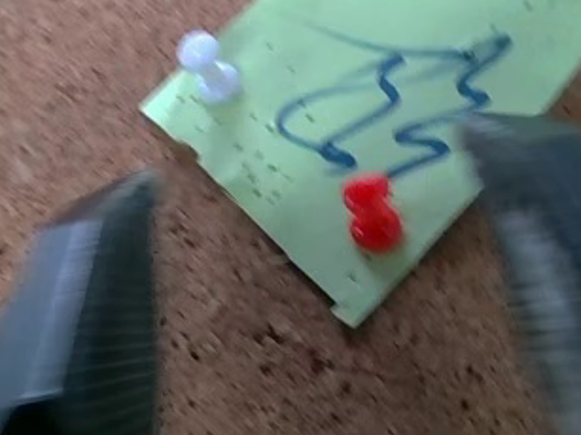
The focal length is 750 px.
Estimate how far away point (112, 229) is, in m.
0.09
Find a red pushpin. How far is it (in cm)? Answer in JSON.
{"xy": [377, 231], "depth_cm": 11.3}
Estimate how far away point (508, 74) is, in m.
0.12
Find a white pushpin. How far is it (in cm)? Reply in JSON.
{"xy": [195, 48], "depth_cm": 12.5}
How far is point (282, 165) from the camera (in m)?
0.12
